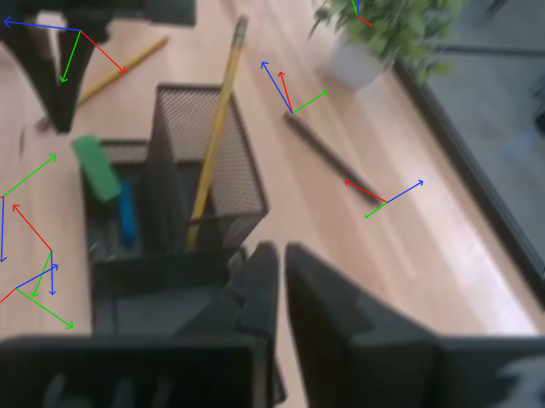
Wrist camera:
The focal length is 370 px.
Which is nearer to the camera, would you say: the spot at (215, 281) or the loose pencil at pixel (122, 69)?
spot at (215, 281)
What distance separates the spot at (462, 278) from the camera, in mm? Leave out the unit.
398
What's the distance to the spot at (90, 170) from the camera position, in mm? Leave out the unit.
254
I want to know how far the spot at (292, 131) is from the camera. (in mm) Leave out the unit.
409
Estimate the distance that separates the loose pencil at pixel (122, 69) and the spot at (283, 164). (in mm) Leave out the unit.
186
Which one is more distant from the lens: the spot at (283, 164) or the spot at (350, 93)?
spot at (350, 93)
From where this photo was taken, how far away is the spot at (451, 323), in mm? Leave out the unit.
362
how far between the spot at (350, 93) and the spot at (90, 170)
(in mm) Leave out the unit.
347
